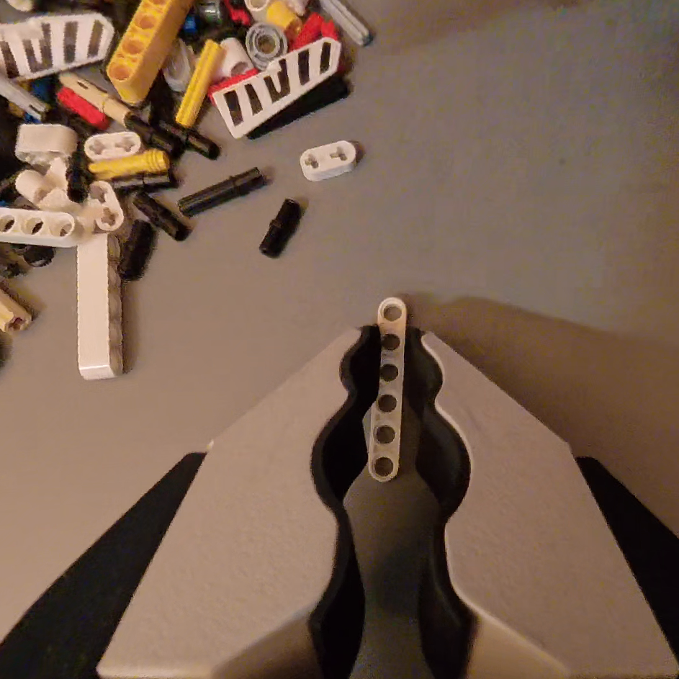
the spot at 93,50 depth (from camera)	0.180 m.
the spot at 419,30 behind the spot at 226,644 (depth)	0.116 m.
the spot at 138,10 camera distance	0.171 m.
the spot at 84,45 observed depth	0.178 m.
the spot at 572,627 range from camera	0.062 m.
